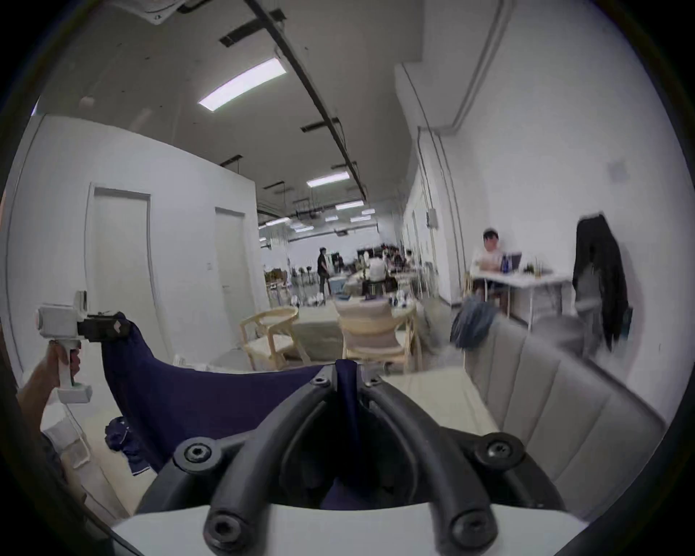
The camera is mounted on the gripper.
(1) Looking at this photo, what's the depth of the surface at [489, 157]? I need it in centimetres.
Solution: It's roughly 209.2 cm from the lens.
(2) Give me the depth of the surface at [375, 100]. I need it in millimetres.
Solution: The depth is 4072 mm.
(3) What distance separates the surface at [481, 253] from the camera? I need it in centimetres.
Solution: Depth: 245.9 cm.
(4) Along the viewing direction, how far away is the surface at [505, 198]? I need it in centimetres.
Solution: Close to 201.3 cm.
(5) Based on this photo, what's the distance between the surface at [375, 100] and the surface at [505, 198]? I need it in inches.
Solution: Just about 173.9 in.
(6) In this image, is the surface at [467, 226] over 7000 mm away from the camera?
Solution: nope
